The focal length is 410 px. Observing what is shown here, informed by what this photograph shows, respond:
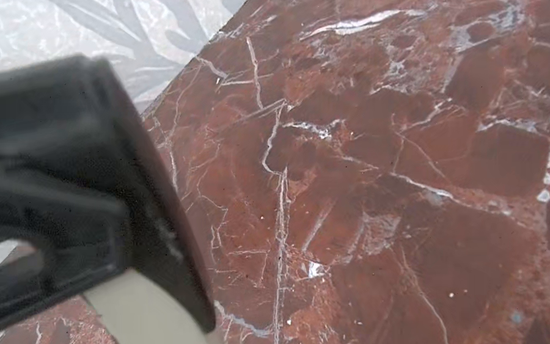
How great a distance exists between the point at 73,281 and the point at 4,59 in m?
0.559

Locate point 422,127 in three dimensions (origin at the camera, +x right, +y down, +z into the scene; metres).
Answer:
(0.092, -0.025, 0.268)

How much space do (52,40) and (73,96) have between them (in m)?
0.550

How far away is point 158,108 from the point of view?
515 mm

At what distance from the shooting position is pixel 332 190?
0.908 ft

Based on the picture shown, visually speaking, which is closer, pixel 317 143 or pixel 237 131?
pixel 317 143

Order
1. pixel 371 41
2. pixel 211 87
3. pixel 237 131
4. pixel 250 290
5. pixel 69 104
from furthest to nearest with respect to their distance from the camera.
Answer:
pixel 211 87 > pixel 237 131 > pixel 371 41 > pixel 250 290 > pixel 69 104

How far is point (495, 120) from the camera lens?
0.796 feet

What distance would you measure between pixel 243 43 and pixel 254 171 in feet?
0.674

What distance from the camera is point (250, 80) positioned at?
429 mm

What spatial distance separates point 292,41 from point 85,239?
1.247 ft

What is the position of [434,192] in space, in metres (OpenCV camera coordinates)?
(0.088, 0.012, 0.234)

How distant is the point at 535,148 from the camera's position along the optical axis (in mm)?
220

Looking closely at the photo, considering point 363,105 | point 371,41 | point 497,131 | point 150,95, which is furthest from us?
point 150,95

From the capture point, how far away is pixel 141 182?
0.077 metres

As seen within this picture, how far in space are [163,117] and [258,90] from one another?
0.143 metres

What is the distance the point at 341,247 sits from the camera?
0.802 feet

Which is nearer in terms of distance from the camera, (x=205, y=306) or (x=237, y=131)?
(x=205, y=306)

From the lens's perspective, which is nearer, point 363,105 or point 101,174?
point 101,174

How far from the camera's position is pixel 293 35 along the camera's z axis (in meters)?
0.434

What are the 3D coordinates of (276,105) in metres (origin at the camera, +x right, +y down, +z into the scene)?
(0.000, -0.054, 0.376)

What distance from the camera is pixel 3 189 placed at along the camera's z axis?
0.210 feet

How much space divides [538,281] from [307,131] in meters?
0.188
